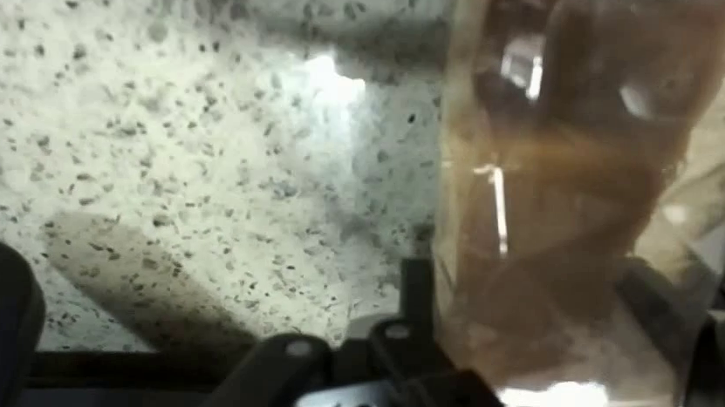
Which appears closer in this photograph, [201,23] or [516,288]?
[516,288]

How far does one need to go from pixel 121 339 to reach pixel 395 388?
165 mm

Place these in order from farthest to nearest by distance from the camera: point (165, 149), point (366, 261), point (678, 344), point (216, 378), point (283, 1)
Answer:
point (216, 378) > point (366, 261) > point (165, 149) > point (283, 1) > point (678, 344)

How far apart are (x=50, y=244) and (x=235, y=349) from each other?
75 mm

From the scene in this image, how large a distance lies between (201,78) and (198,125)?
15mm

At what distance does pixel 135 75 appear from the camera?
17.9 centimetres

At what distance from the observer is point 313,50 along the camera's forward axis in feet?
0.582

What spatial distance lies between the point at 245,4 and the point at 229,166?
0.051 meters

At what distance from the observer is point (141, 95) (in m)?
0.183

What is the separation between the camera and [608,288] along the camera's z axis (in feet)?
0.437

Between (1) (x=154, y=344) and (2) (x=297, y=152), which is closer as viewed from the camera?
(2) (x=297, y=152)

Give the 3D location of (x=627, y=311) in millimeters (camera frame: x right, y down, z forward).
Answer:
(57, 23, 133)

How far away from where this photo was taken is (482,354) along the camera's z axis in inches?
5.34

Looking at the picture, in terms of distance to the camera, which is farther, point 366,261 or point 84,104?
point 366,261

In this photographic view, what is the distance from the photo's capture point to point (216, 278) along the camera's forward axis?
22.5cm

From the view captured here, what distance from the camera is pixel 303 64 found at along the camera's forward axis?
7.08 inches

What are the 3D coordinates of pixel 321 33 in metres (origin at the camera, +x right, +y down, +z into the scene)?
(-0.011, -0.045, 0.175)

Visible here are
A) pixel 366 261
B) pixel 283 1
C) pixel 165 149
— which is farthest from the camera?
pixel 366 261

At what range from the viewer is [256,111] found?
0.188 m

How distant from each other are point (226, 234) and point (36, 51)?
74 millimetres

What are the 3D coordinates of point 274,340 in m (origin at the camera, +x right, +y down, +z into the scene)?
(-0.016, 0.026, 0.119)

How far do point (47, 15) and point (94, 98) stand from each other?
24mm

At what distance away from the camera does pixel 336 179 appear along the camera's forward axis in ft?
0.667
